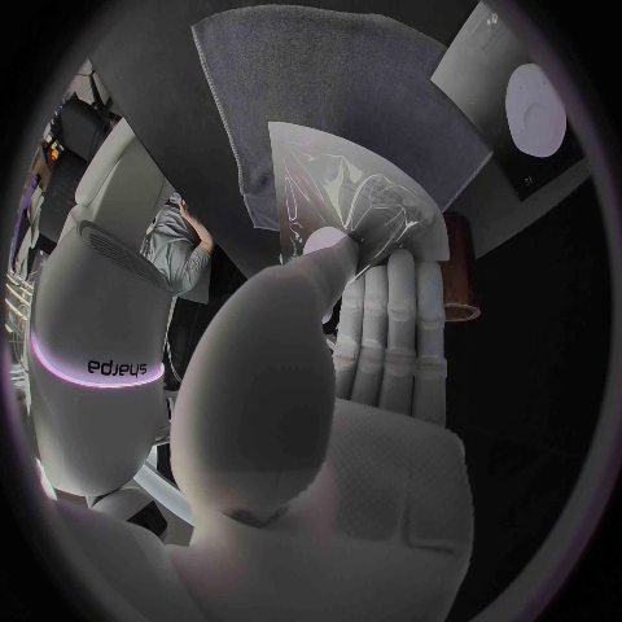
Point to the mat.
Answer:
(325,78)

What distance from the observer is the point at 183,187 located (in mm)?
256

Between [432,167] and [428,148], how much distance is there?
22mm

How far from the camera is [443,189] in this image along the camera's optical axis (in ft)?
0.523

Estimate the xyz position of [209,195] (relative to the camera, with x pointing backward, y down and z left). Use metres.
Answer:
(-0.278, -0.183, 0.202)

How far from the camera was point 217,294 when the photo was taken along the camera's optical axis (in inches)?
57.47

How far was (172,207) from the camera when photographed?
900 mm

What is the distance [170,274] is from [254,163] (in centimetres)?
103.6

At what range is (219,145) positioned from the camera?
0.590 ft

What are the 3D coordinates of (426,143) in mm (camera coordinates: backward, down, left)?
(-123, -138, -116)

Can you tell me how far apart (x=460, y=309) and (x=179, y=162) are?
47.7 cm

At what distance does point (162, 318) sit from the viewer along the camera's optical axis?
0.240m

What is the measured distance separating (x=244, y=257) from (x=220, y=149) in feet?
1.173

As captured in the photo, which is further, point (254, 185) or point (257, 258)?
point (257, 258)

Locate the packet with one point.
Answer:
(350, 195)

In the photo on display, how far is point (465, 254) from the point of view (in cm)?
16.7

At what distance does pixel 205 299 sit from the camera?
131.5cm

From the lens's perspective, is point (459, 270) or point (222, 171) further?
point (222, 171)

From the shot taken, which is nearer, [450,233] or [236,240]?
[450,233]
